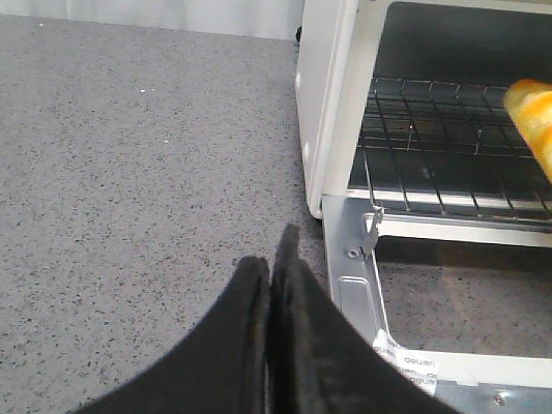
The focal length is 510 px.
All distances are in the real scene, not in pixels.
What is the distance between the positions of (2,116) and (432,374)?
1.437 feet

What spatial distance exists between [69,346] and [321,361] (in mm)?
271

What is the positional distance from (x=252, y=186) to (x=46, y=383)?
0.215 meters

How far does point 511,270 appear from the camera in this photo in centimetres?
38.3

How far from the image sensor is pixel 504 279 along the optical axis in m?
0.375

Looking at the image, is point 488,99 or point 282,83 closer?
point 488,99

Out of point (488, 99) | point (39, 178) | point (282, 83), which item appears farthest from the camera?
point (282, 83)

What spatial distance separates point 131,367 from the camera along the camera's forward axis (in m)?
0.299

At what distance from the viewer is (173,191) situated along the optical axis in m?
0.421

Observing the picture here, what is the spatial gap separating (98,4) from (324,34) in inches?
17.56

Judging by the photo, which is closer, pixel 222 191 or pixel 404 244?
pixel 404 244

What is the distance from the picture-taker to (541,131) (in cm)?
33.4

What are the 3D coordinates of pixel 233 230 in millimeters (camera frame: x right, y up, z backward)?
(-33, -18, -393)

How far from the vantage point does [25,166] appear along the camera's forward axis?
43.0 centimetres

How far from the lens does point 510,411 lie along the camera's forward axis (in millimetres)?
262

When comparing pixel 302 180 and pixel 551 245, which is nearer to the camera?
pixel 551 245

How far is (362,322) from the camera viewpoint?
0.292 metres

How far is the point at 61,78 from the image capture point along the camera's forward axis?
0.552 metres

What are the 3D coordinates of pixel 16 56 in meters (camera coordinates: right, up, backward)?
(-0.298, 0.173, -0.580)

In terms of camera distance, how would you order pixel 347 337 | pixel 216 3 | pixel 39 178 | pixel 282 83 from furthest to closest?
pixel 216 3, pixel 282 83, pixel 39 178, pixel 347 337

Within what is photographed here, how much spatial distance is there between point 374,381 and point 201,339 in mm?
27

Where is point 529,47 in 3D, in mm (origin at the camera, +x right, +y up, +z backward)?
(251, 159, -498)

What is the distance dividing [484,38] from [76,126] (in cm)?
40.5
